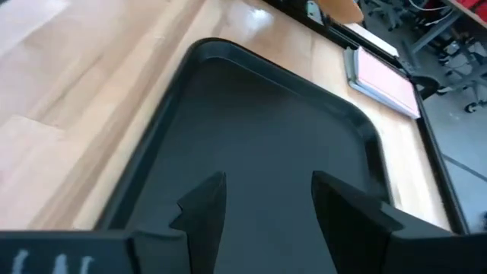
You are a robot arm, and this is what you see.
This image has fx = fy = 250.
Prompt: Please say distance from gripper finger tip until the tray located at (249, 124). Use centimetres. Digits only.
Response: 23.7

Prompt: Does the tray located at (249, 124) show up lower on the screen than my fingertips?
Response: no

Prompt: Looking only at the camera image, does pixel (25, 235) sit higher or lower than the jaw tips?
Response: lower

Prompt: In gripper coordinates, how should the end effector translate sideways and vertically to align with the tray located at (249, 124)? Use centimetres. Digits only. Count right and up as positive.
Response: [-0.6, -4.7]

